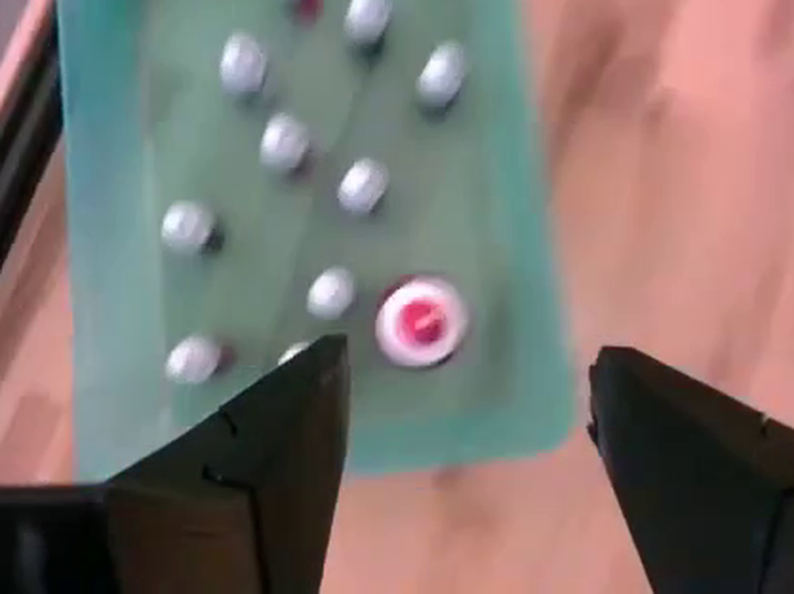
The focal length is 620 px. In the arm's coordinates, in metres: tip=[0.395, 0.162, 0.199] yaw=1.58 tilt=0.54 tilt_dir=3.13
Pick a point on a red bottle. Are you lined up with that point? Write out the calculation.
Red bottle: at (423, 320)
Where the gripper would land: (440, 371)
Error right in the picture: about -0.009 m
Error up in the picture: about 0.016 m
Picture right, in the arm's axes = (cos(yaw), sin(yaw)) = (cos(1.58), sin(1.58)) = (-0.009, 1.000)
Picture up, in the arm's axes = (-sin(yaw), cos(yaw)) = (-1.000, -0.009)
Move = error right * picture right + error up * picture up = -0.009 * (-0.009, 1.000) + 0.016 * (-1.000, -0.009) = (-0.016, -0.009) m
Goal = tip + move = (0.395, 0.162) + (-0.016, -0.009) = (0.379, 0.153) m
Distance to move = sqrt((-0.016)^2 + (-0.009)^2) = 0.018 m
Lined up (within 0.02 m)? 0.018 < 0.02, so yes
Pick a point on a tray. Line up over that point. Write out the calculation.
Tray: at (111, 195)
Where the gripper would land: (440, 371)
Error right in the picture: about -0.142 m
Error up in the picture: about 0.074 m
Picture right, in the arm's axes = (cos(yaw), sin(yaw)) = (cos(1.58), sin(1.58)) = (-0.009, 1.000)
Picture up, in the arm's axes = (-sin(yaw), cos(yaw)) = (-1.000, -0.009)
Move = error right * picture right + error up * picture up = -0.142 * (-0.009, 1.000) + 0.074 * (-1.000, -0.009) = (-0.073, -0.143) m
Goal = tip + move = (0.395, 0.162) + (-0.073, -0.143) = (0.322, 0.019) m
Distance to move = sqrt((-0.073)^2 + (-0.143)^2) = 0.161 m
Lined up to begin with (within 0.02 m)? 0.161 >= 0.02, so no
